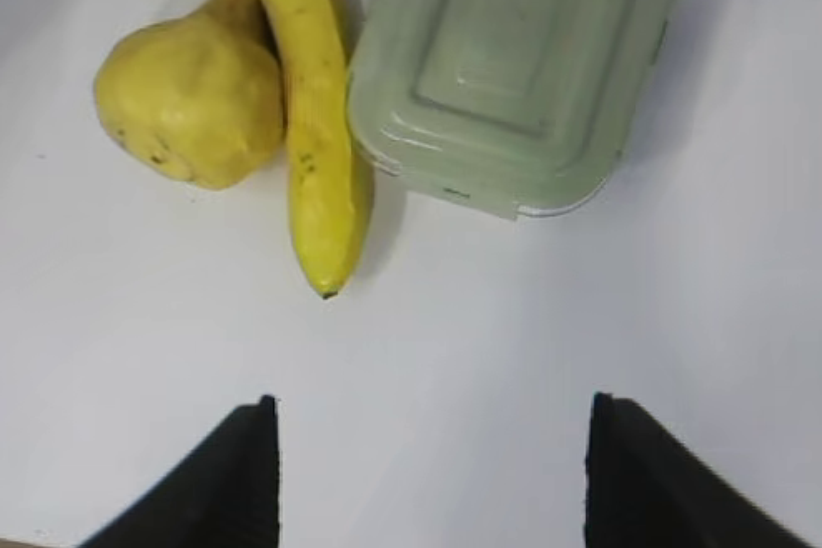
Would the gripper still be short of the banana at (302, 82) after advancing 0.53 m in the direction it points? No
Give the horizontal offset in the image from the fingertips to the banana at (302, 82). Reply in plain English. Taken left-right from the claw, the banana at (302, 82) is located 0.045 m left.
